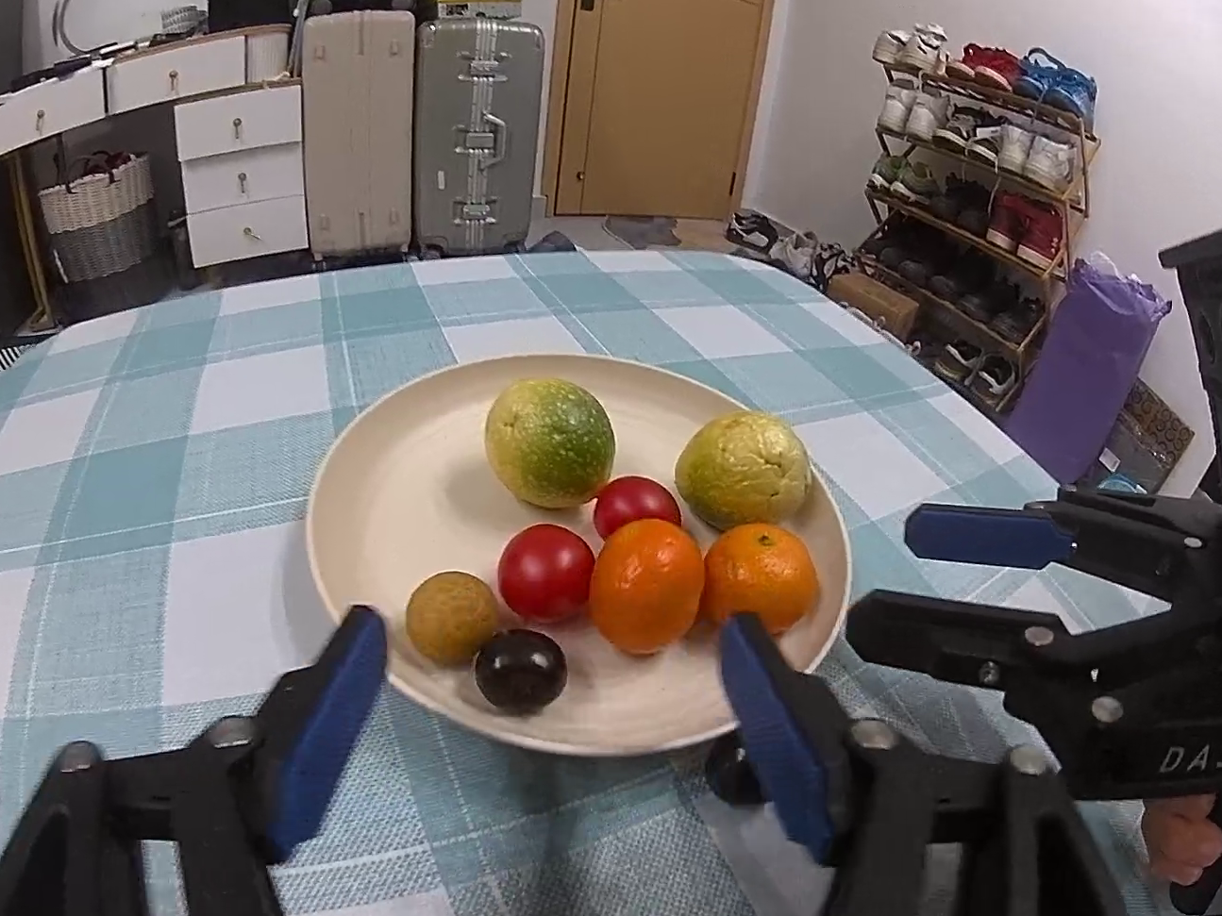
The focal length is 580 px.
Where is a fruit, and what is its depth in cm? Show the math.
Pixel: (549, 440)
Edge pixels: (550, 379), (550, 508)
Size in pixels = 508 − 379 = 129 px
True size ≈ 4.7 cm
Distance from the camera = focal length × true size ÷ size in pixels = 580 × 4.7 ÷ 129 = 21.1 cm
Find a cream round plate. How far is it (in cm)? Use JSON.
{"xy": [408, 499], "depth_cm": 22.3}
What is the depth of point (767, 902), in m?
0.118
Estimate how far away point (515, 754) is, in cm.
15.4
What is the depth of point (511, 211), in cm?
154.7
